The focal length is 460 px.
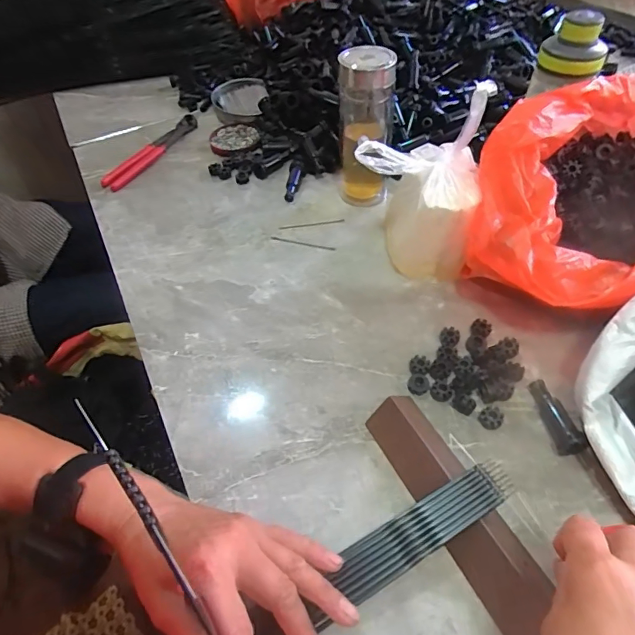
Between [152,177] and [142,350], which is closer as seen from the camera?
[142,350]

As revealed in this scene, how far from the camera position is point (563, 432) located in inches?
14.88

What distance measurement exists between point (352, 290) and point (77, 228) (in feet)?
2.11

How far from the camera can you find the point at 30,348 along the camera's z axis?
74.6cm

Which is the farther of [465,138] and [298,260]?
[298,260]

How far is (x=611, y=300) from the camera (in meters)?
0.39

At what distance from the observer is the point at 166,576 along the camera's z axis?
0.981 feet

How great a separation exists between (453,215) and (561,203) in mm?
114

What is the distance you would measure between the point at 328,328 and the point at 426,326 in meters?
0.10

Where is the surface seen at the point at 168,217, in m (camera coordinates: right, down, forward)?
(-0.205, -0.138, 0.625)

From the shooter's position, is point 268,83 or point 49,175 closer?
point 268,83

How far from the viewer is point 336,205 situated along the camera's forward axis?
2.031 feet

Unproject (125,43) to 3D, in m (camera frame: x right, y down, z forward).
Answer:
(-0.384, -0.548, 0.903)

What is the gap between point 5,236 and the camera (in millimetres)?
865

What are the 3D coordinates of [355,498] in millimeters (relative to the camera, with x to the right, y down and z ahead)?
(31, 147, 375)

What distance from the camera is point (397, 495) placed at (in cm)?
37.5

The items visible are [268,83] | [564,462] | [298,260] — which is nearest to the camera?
[564,462]

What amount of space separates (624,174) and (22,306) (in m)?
0.86

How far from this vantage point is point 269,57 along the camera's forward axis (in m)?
0.84

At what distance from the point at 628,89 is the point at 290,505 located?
21.44 inches

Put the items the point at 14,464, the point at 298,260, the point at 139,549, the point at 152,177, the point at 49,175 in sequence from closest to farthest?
the point at 139,549, the point at 14,464, the point at 298,260, the point at 152,177, the point at 49,175

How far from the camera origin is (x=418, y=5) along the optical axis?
0.81 meters

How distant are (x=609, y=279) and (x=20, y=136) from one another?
1.51 m
